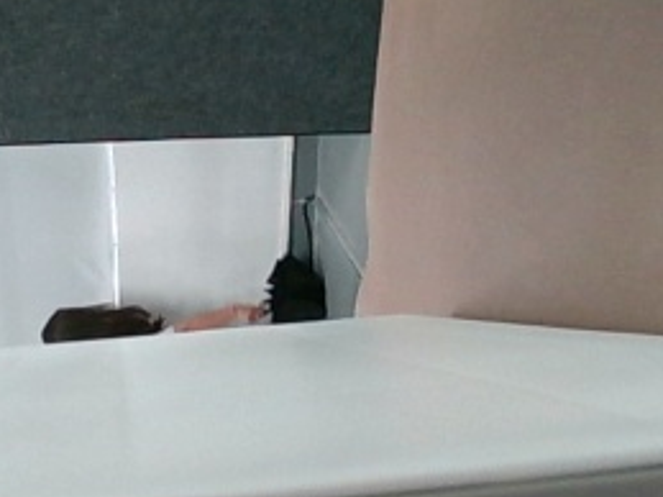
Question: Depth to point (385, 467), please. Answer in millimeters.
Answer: About 113 mm.

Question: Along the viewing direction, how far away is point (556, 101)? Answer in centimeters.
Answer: About 36.0 cm from the camera.

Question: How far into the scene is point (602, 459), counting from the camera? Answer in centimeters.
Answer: About 11.1 cm.

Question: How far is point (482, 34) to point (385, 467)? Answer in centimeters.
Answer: I'd say 33.4 cm.

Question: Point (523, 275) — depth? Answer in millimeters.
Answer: Maybe 389 mm.

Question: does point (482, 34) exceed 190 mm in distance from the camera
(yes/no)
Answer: yes

